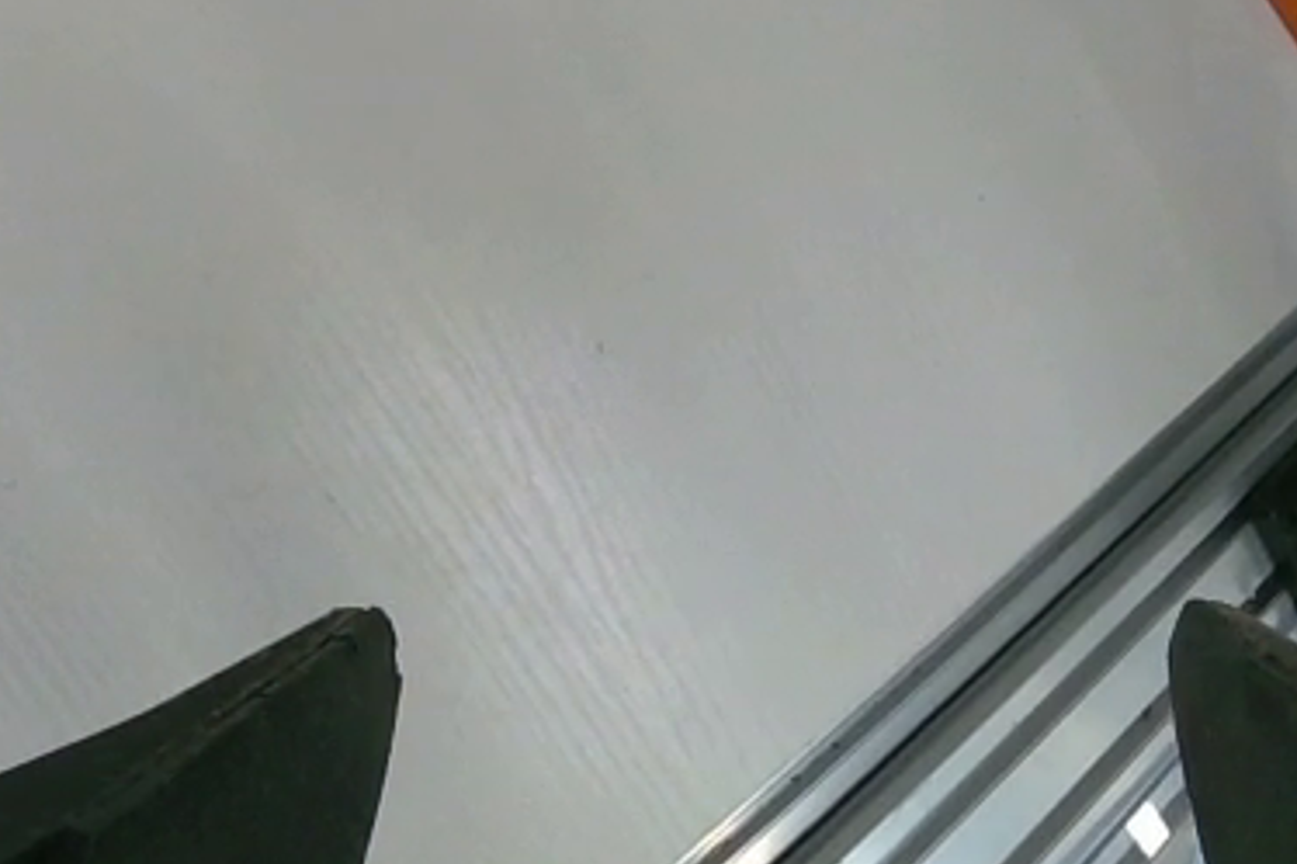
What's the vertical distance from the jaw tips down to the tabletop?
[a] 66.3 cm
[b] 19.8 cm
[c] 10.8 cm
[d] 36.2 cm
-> [b] 19.8 cm
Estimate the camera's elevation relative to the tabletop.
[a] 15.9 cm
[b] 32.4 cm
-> [b] 32.4 cm
